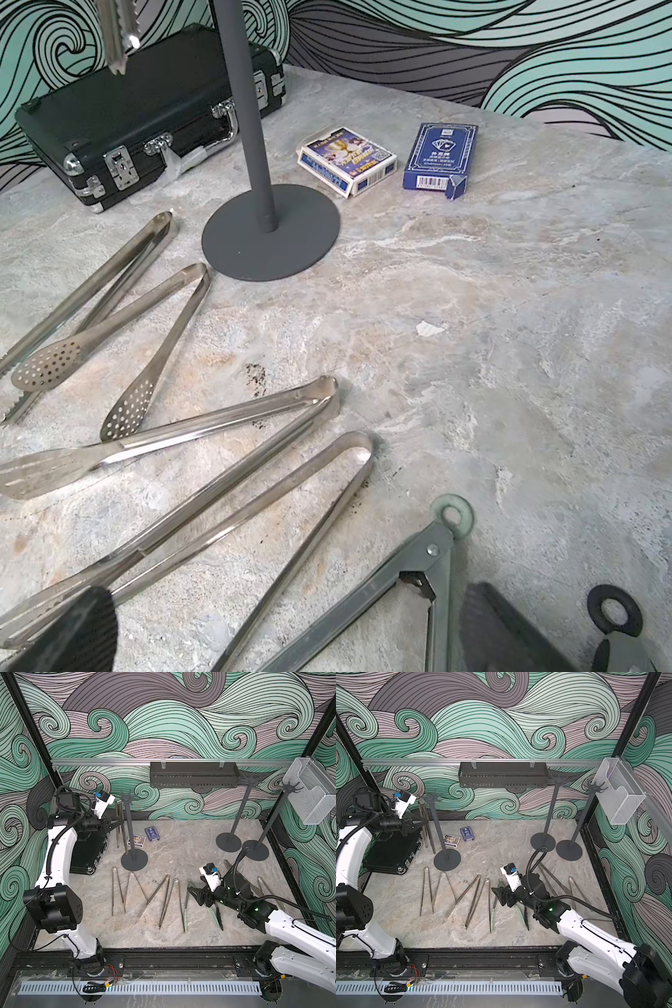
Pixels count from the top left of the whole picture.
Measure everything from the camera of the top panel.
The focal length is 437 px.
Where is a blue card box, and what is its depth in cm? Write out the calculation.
Position in the image: (441, 156)
Edge pixels: (410, 152), (470, 164)
Apparent size = √((470 - 410)² + (164 - 152)²) = 61 px
True size ≈ 6.2 cm
Depth = focal length × true size / apparent size = 437 × 6.2 / 61 = 44.4 cm
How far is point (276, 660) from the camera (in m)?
0.23
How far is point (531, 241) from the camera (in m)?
0.40
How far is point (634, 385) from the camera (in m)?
0.30
